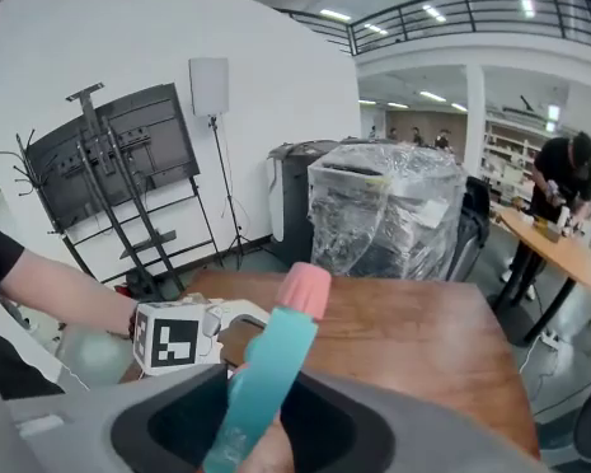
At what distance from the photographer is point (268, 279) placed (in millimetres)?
594

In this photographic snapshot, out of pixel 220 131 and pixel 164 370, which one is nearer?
pixel 164 370

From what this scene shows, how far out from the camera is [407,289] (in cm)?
54.0

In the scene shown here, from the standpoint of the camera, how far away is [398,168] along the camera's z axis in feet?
1.941

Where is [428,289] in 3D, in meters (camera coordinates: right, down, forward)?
(0.410, 0.144, 0.535)

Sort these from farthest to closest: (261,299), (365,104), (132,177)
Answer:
1. (365,104)
2. (132,177)
3. (261,299)

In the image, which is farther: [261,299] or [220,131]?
[220,131]

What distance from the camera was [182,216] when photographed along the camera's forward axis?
1.365 meters

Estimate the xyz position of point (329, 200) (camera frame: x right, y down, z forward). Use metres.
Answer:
(0.135, -0.142, 0.772)

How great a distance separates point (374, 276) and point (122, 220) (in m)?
1.623

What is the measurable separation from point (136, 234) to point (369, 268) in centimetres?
155.1

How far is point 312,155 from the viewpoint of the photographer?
1.192m

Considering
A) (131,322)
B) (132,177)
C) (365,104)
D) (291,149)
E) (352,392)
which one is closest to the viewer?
(352,392)

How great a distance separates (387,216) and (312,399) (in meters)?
0.670

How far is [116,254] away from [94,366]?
0.964 m

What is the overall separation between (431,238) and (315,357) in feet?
1.961

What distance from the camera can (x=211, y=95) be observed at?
3.526ft

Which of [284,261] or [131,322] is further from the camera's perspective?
[284,261]

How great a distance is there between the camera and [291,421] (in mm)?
76

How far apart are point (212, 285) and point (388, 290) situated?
1.780 ft

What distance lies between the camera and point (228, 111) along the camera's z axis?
3.978 feet

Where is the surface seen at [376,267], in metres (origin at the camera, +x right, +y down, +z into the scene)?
(0.324, 0.116, 0.753)

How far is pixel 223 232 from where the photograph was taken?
1624 millimetres
